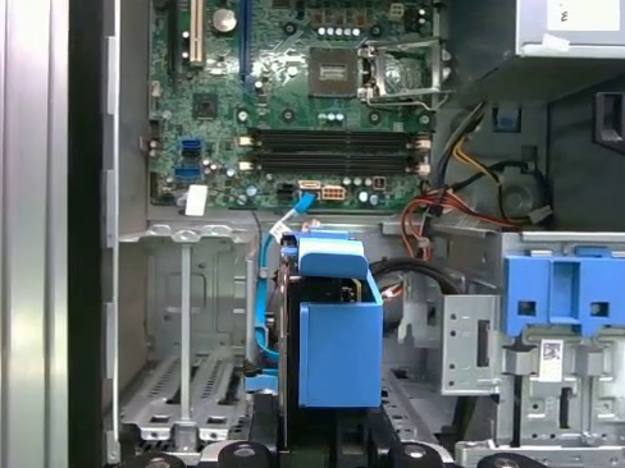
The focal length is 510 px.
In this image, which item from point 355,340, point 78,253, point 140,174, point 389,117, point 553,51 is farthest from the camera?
point 389,117

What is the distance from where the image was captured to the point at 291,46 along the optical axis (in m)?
0.428

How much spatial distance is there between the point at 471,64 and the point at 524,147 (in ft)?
0.394

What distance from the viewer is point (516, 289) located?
294 millimetres

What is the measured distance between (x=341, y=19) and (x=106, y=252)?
10.87 inches

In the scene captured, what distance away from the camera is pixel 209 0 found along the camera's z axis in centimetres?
42.0

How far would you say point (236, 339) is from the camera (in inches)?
17.89

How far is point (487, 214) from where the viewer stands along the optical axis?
45.1 cm

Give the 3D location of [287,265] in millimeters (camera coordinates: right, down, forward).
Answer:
(-7, 9, 140)

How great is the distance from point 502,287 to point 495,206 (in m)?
0.169

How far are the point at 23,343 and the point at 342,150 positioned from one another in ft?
1.099

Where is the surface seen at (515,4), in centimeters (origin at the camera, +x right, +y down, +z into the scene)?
(12.0, -13.7, 30.1)

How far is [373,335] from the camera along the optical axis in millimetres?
123

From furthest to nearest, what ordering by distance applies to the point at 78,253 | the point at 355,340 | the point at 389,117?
1. the point at 389,117
2. the point at 78,253
3. the point at 355,340

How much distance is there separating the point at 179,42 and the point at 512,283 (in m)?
0.320

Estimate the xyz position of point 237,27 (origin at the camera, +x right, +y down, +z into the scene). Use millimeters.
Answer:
(-64, -176, 424)

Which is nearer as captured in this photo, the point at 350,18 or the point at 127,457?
the point at 127,457

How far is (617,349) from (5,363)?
48.6 centimetres

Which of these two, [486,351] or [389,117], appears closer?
[486,351]

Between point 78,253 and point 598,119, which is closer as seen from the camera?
point 78,253

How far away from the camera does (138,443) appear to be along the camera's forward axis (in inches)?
11.56

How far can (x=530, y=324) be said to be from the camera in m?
0.304

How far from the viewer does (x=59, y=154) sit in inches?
17.39
